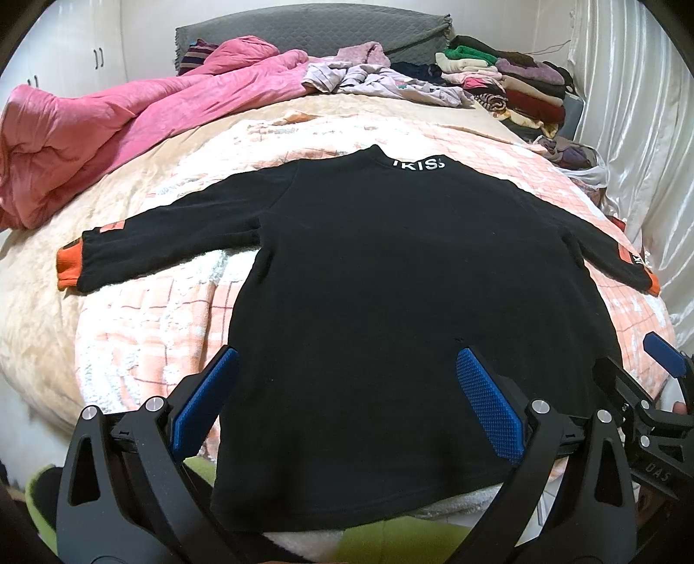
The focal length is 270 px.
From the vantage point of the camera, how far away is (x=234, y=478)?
0.414ft

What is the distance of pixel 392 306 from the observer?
219 mm

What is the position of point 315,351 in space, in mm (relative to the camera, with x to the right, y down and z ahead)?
(-23, 55, 191)

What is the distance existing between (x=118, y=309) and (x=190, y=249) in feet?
0.354

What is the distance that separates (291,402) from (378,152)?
380 mm

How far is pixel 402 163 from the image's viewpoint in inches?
15.65

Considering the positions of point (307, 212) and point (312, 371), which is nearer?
point (312, 371)

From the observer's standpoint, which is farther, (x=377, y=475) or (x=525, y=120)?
(x=525, y=120)

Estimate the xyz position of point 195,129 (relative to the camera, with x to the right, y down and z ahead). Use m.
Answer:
(-0.456, -0.444, 0.624)

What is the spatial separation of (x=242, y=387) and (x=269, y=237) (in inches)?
5.66

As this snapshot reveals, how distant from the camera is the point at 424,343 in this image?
199 millimetres

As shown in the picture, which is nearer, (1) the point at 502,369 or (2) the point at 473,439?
(2) the point at 473,439

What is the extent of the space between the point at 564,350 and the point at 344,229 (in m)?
0.261

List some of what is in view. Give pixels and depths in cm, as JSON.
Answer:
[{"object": "black sweater", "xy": [391, 278], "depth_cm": 23.9}, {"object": "bed", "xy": [143, 313], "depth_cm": 20.6}]

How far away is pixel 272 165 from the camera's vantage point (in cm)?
38.3

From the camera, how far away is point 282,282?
22.5cm

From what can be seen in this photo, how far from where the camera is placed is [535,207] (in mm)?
348

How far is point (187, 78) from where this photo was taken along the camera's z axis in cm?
80.9
